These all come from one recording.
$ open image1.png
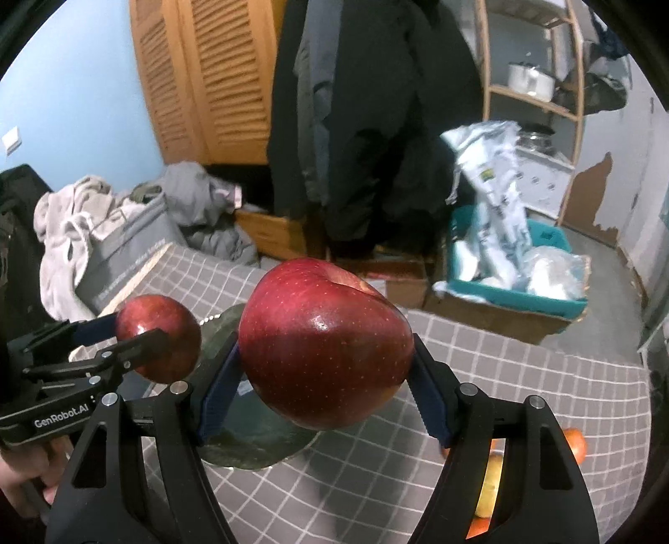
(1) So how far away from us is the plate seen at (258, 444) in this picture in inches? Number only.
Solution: 10.4
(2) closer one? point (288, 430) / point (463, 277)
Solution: point (288, 430)
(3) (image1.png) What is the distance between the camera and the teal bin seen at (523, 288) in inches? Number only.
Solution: 16.4
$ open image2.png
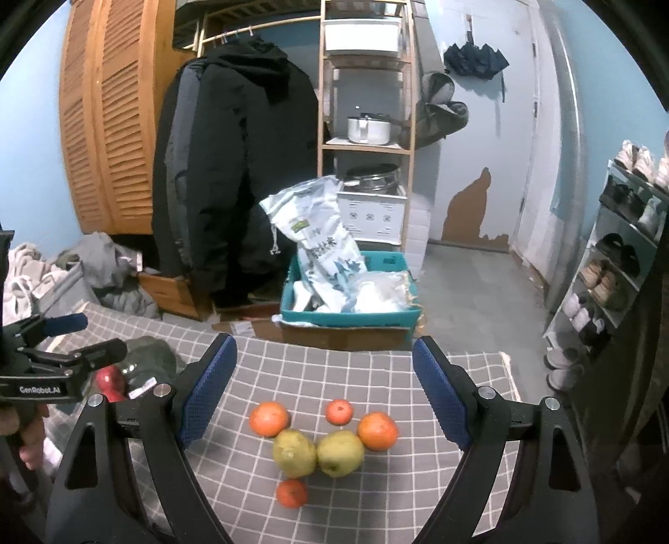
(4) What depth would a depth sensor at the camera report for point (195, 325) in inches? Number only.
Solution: 40.1
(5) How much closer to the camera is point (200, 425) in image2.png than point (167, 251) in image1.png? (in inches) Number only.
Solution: 18.6
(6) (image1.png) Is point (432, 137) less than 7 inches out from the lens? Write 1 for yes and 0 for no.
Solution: 0
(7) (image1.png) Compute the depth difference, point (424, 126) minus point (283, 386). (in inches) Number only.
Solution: 14.2
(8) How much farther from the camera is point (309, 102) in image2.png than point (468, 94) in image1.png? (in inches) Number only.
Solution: 13.8
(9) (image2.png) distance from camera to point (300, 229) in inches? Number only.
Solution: 24.3
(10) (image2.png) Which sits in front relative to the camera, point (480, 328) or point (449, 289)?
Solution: point (480, 328)
